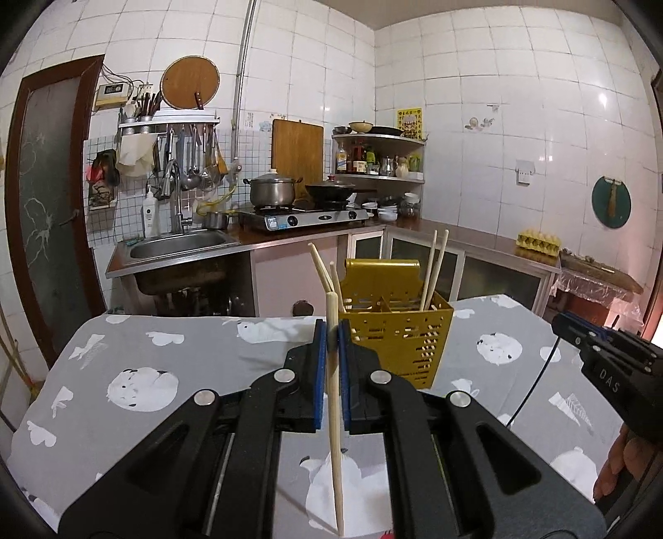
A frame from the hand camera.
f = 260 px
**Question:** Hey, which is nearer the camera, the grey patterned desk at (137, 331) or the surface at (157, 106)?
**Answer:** the grey patterned desk at (137, 331)

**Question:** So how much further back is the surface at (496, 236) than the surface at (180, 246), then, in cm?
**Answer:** approximately 52.7 cm

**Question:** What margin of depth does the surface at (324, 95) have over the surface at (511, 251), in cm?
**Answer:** approximately 57.4 cm

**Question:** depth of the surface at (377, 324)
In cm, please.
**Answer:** approximately 28.0 cm

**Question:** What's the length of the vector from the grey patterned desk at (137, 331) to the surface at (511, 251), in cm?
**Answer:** approximately 152.9 cm

